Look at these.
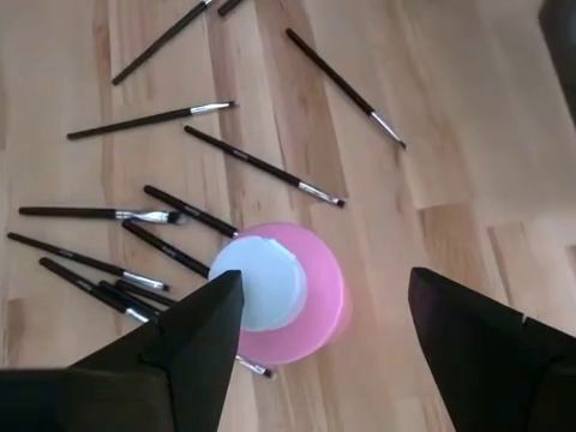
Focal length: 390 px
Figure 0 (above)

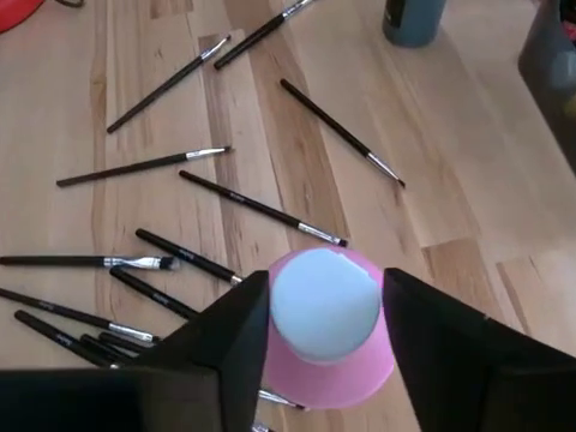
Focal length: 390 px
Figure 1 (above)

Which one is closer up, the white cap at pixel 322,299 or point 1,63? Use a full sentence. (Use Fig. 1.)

Of the white cap at pixel 322,299 and point 1,63, nearest the camera position is the white cap at pixel 322,299.

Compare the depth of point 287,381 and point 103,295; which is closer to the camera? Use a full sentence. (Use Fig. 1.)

The nearer to the camera, of point 287,381 and point 103,295, is point 287,381.

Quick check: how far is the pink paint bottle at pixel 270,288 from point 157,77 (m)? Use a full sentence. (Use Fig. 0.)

distance from the pink paint bottle at pixel 270,288 to point 157,77 is roughly 0.271 m

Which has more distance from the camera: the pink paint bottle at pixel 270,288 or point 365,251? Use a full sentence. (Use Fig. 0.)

Of point 365,251 and the pink paint bottle at pixel 270,288, the more distant from the viewpoint is point 365,251.

